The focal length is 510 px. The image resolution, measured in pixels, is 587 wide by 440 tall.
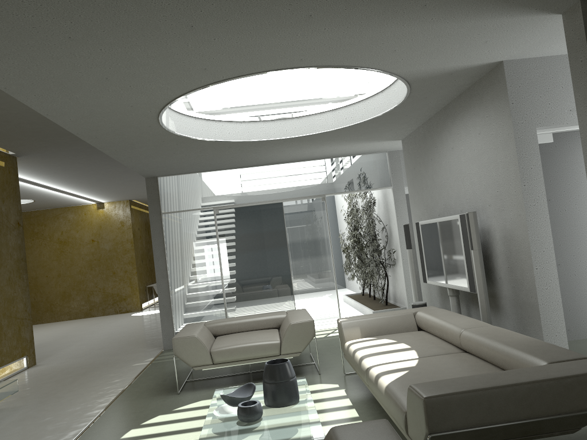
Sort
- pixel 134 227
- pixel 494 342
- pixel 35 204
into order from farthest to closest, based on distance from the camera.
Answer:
pixel 134 227 > pixel 35 204 > pixel 494 342

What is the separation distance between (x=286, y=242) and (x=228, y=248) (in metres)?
0.91

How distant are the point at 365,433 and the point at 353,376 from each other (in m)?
3.10

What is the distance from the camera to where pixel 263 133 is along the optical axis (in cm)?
625

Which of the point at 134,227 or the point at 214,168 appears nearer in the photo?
the point at 214,168

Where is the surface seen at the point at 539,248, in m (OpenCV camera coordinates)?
(2.04, 0.24, 4.23)

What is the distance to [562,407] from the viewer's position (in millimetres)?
2438

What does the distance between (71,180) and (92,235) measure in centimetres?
452

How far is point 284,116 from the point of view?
20.6 ft

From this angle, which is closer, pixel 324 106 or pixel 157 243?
pixel 324 106

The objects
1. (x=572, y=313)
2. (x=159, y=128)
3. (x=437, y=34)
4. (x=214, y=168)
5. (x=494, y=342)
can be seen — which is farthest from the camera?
(x=214, y=168)

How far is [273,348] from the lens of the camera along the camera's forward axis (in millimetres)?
5234

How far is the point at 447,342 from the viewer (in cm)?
416

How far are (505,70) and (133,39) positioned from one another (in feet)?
9.93

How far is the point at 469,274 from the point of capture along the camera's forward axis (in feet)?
16.3

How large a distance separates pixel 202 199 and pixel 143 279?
8.43 metres

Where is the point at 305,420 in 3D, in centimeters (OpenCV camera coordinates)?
(8, 133, 338)

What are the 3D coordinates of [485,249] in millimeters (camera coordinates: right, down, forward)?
(1916, 294, 5064)

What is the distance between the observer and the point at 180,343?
17.0ft

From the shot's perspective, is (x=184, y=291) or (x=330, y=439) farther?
(x=184, y=291)

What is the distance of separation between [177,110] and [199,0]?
9.42ft

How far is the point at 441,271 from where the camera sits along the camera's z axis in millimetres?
5752

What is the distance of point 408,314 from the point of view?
4.97m
